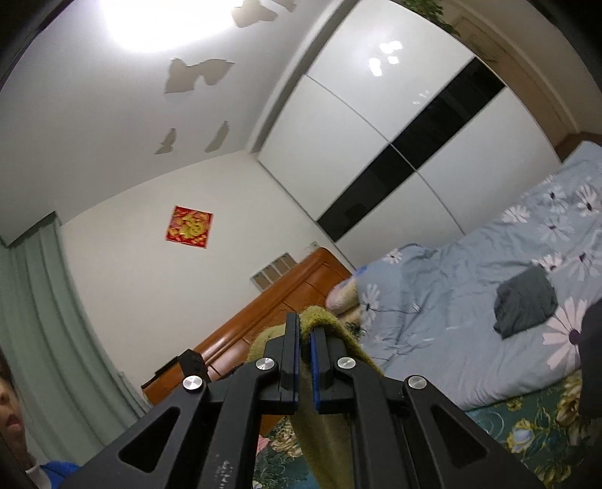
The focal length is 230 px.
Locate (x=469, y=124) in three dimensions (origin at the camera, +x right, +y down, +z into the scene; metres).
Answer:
(1.123, -0.891, 1.020)

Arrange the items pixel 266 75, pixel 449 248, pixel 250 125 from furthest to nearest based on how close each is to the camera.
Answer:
pixel 250 125 → pixel 266 75 → pixel 449 248

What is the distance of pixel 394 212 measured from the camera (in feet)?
5.593

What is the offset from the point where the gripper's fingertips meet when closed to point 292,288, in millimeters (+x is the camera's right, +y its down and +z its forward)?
(-57, 175, 1502)

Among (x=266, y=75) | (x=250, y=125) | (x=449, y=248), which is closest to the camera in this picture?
(x=449, y=248)

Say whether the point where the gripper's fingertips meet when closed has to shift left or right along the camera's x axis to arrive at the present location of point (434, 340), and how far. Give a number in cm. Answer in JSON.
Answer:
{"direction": "right", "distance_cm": 51.0}

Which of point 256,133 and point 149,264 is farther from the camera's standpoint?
point 256,133

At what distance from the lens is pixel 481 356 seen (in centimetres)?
47.0

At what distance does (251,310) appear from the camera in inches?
56.73

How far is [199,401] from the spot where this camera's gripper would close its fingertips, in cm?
7.8

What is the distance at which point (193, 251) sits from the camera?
5.154 feet

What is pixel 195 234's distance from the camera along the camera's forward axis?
1635 millimetres

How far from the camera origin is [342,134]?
1637 millimetres

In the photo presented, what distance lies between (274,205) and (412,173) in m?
1.258

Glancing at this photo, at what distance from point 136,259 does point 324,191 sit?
1.646 m

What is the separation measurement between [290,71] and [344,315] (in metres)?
2.078

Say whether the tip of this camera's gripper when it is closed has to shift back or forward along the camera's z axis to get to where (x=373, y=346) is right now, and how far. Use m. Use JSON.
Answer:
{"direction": "forward", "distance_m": 0.846}

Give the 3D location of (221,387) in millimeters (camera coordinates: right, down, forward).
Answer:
(-28, 47, 71)

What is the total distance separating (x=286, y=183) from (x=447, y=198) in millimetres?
1511

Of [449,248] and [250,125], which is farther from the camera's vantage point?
[250,125]

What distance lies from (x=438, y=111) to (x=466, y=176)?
1.616 feet

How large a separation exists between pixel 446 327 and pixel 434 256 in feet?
2.113

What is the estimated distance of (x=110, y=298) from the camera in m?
1.123

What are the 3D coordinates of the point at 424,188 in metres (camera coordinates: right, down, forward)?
(0.912, -0.517, 1.461)

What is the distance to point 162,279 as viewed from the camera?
1371 mm

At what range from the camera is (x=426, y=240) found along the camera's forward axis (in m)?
1.630

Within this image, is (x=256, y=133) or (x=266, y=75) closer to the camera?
(x=266, y=75)
